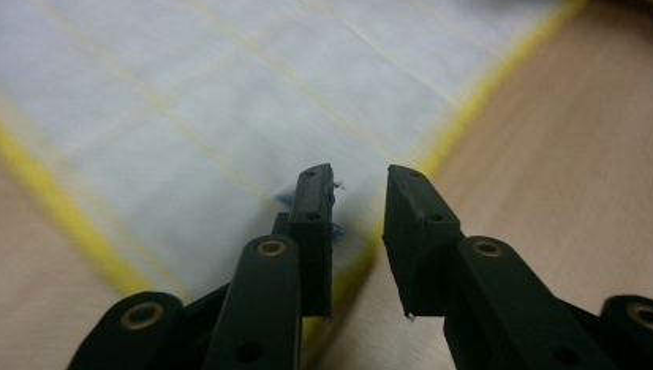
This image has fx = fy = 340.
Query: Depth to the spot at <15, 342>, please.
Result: 9.7 cm
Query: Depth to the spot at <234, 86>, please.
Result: 14.2 cm
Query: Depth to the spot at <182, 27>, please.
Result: 15.3 cm
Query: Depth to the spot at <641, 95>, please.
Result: 17.9 cm
